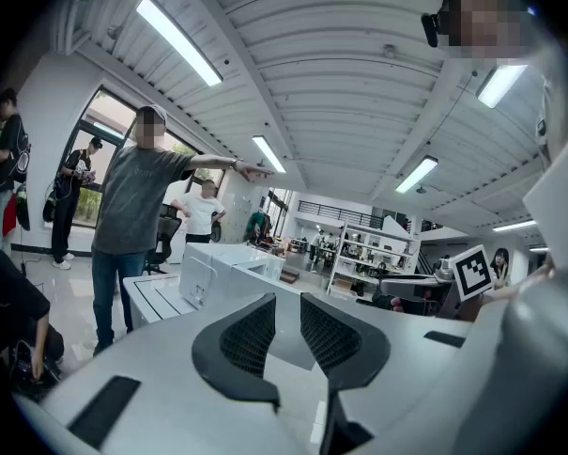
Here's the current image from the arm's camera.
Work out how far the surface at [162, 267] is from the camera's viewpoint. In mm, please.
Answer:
Its depth is about 2089 mm.
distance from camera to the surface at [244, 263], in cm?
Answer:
57.4 cm.
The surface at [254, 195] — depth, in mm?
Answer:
Somewhere near 5034 mm.
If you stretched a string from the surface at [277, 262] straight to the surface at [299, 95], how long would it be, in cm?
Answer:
About 199.3 cm apart.
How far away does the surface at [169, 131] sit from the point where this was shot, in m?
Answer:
I'd say 2.144 m.
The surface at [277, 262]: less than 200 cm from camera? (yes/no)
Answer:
Yes.
